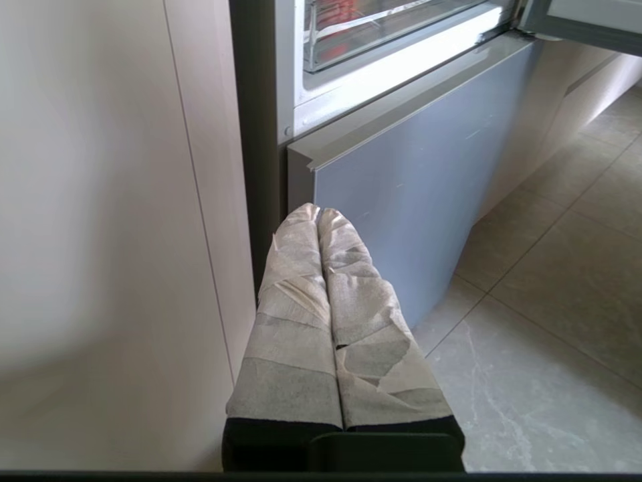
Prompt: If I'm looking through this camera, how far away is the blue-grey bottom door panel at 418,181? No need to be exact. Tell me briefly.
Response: Its depth is about 28 inches.

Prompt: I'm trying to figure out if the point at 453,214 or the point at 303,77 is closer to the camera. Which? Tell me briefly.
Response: It looks like the point at 303,77 is nearer.

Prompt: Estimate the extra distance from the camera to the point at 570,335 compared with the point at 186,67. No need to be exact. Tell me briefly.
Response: Close to 37 inches.

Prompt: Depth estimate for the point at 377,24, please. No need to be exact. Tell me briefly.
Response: About 25 inches.

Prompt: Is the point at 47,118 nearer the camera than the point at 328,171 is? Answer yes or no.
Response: yes

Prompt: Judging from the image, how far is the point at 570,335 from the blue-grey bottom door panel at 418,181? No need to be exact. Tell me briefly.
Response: 35 inches

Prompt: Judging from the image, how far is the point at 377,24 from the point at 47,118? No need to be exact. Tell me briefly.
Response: Best guess: 19 inches.

